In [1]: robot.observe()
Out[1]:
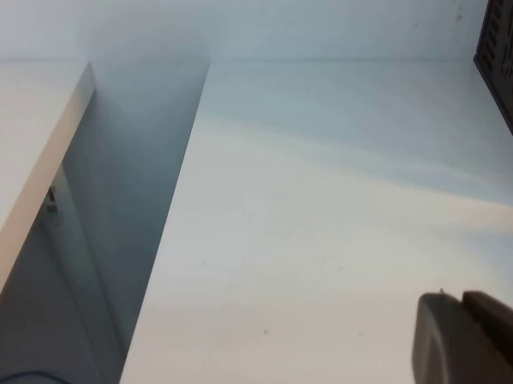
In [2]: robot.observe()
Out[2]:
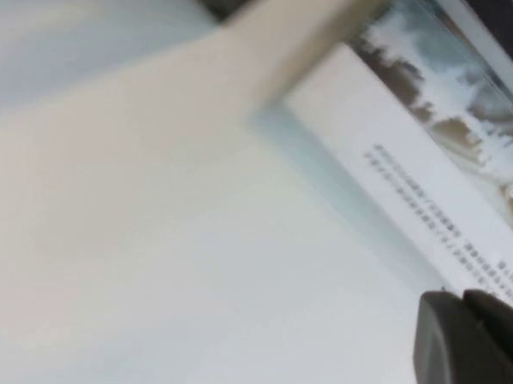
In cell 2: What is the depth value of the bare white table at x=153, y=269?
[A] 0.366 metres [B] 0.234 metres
[B] 0.234 metres
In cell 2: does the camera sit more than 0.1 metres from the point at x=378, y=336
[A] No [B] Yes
[B] Yes
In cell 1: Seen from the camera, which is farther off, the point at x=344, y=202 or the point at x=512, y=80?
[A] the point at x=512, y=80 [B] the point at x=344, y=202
[A] the point at x=512, y=80
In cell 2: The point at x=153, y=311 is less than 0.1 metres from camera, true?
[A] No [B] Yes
[A] No
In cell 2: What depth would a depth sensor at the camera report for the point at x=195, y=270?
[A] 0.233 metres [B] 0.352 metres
[A] 0.233 metres
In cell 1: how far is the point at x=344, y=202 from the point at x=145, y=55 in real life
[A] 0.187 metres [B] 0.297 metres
[B] 0.297 metres
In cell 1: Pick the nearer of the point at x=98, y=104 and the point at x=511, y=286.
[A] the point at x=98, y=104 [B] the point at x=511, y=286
[B] the point at x=511, y=286
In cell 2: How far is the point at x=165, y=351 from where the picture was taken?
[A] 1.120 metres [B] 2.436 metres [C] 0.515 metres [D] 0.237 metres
[D] 0.237 metres
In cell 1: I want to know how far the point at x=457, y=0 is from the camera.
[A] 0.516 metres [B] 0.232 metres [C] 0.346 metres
[A] 0.516 metres
